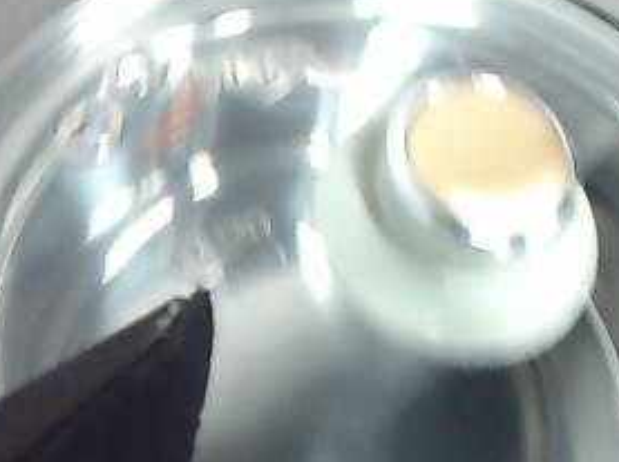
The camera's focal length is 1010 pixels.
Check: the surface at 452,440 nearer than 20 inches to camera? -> yes
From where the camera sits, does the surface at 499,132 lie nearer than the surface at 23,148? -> yes
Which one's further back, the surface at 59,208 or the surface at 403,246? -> Given the surface at 59,208 and the surface at 403,246, the farther one from the lens is the surface at 59,208.
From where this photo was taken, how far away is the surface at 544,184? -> Judging by eye, the surface at 544,184 is 9 inches from the camera.
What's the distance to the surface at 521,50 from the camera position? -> The distance from the camera to the surface at 521,50 comes out to 13 inches.
